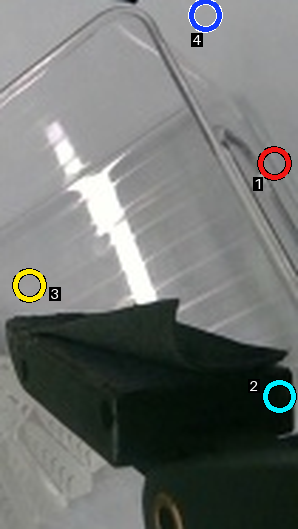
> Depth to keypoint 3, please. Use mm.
241
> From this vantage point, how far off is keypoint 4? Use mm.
213
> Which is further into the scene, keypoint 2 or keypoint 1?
keypoint 1
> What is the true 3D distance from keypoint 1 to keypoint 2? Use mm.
129
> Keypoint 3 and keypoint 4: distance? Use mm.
121
